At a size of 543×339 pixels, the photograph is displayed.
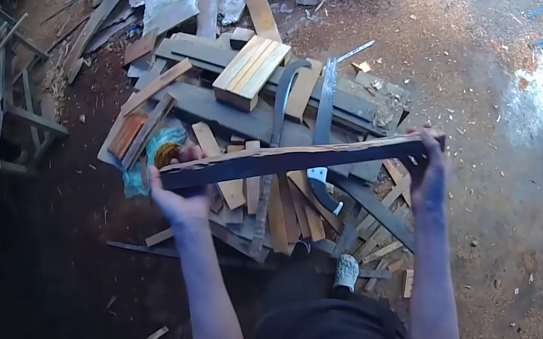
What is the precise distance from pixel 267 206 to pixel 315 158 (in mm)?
451

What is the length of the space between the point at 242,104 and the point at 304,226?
1.441 ft

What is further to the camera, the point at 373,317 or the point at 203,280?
the point at 373,317

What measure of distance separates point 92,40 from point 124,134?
1.723 meters

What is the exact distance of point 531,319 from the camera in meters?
1.212

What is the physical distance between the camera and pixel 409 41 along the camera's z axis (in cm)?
165.8

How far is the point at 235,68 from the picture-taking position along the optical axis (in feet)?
3.082

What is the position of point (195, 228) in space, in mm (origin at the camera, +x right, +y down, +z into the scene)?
(-118, 89, 435)

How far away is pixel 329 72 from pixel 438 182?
654 mm

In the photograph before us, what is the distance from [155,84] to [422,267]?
3.430 ft

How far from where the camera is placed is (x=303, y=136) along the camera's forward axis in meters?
0.913

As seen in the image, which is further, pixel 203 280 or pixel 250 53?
pixel 250 53

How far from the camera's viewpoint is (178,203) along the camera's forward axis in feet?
1.499

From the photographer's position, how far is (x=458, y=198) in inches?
57.43

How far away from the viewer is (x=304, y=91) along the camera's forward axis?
92.5 cm

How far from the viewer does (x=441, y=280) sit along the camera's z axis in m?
0.379

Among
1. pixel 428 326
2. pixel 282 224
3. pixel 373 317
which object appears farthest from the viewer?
pixel 282 224

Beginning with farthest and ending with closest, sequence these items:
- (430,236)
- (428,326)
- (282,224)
(282,224) → (430,236) → (428,326)

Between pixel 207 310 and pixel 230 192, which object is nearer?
pixel 207 310

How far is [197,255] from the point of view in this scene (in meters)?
0.428

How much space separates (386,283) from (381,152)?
1239mm

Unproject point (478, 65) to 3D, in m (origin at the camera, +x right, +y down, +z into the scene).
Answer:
(1.409, -0.772, 1.582)

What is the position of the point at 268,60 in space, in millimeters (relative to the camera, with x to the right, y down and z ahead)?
(-18, -374, 962)
